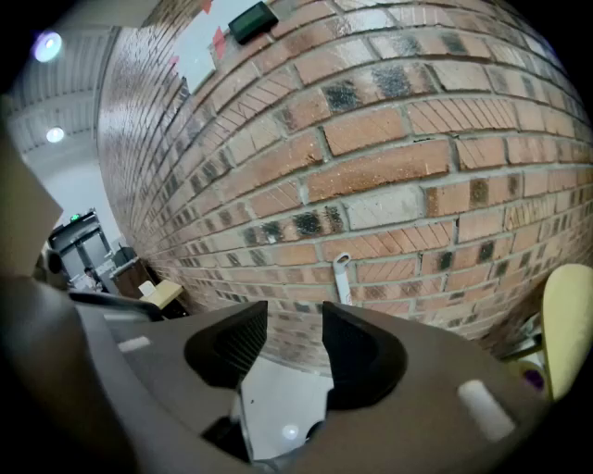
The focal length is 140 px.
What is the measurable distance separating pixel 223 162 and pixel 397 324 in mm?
348

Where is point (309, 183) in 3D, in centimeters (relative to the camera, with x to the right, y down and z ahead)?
(2.1, -8.3, 21.9)

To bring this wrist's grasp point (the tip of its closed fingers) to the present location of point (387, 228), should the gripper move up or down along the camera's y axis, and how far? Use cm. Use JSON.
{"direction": "up", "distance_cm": 6.4}

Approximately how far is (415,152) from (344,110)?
0.116 metres

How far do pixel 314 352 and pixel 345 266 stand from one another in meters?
0.511

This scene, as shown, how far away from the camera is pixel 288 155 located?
20.9 cm

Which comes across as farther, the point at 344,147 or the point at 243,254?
the point at 243,254

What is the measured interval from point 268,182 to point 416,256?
29.9 cm

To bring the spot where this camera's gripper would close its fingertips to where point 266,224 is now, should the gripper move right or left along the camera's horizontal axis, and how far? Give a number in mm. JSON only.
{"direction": "left", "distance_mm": 57}

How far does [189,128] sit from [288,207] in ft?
1.076

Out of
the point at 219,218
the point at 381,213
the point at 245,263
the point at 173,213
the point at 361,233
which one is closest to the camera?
the point at 381,213

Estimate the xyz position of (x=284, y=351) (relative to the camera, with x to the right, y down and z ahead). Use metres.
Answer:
(-0.063, 0.616, 0.610)

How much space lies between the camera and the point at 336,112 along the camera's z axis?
0.515ft

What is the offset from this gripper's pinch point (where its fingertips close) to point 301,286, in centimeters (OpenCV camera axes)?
(1.9, 7.5, 22.6)

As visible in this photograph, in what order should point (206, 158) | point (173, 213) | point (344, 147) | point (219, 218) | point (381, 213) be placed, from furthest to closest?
point (173, 213), point (219, 218), point (206, 158), point (381, 213), point (344, 147)

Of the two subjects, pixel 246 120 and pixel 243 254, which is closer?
pixel 246 120

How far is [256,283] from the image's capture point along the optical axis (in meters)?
0.401

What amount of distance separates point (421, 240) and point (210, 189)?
17.67 inches

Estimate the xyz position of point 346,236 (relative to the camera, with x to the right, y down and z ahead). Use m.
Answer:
(0.087, 0.003, 0.236)

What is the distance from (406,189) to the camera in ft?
0.556

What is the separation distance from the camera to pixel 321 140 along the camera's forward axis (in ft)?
0.598

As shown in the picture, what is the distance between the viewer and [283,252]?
0.994 feet

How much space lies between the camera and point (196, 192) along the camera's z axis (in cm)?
32.4

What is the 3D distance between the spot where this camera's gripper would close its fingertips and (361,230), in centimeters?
17.4

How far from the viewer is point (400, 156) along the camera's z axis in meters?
0.154

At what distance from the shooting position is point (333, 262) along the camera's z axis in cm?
27.0

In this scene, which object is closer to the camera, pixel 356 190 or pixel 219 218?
pixel 356 190
